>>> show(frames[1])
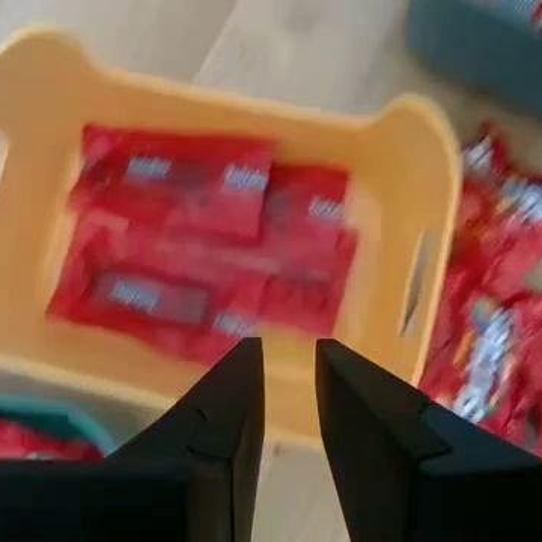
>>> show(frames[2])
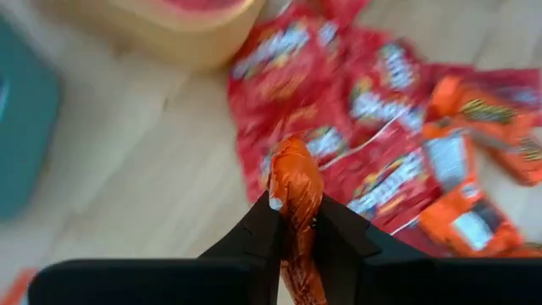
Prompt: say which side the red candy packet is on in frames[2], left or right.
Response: right

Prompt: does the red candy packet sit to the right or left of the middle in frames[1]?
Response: left

